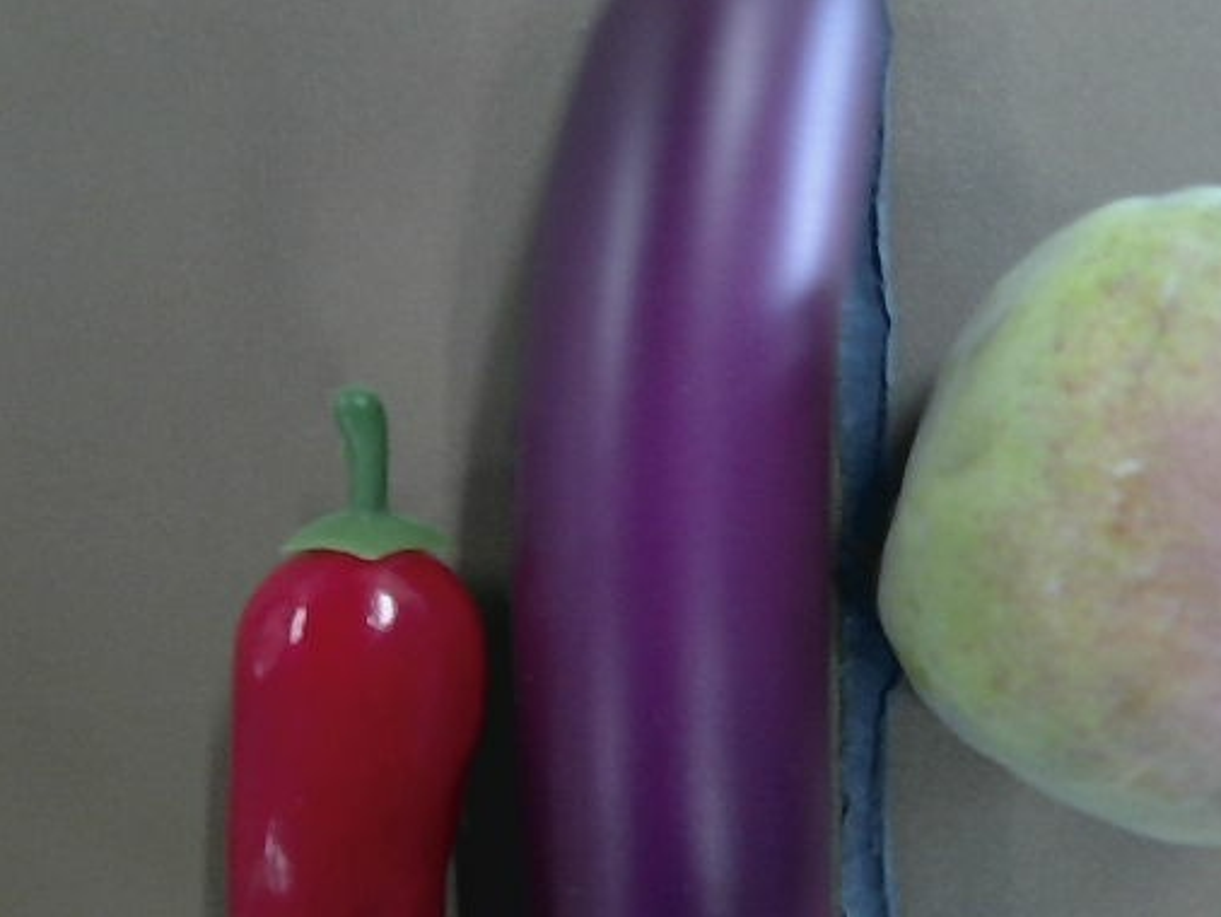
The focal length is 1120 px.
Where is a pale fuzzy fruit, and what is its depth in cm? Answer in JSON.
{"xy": [1132, 580], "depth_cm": 11.1}
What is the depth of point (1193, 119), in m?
0.18
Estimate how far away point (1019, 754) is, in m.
0.13
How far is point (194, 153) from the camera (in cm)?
17.2
